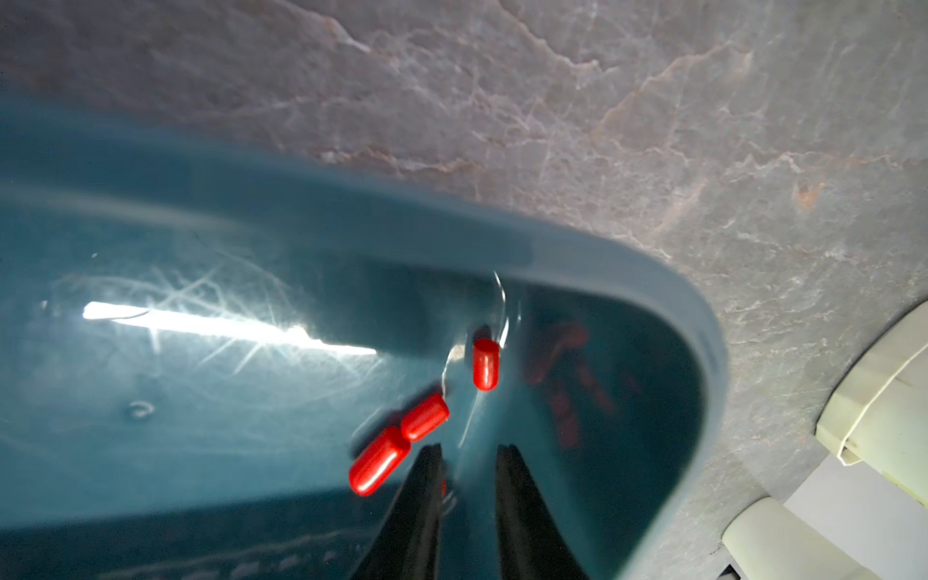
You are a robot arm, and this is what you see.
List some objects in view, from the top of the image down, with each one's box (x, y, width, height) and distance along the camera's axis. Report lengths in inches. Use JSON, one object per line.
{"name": "red capsule", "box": [473, 338, 27, 53], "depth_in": 4.5}
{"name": "red capsule", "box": [400, 393, 50, 49], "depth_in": 4.8}
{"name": "red capsule", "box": [348, 426, 63, 70], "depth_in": 4.8}

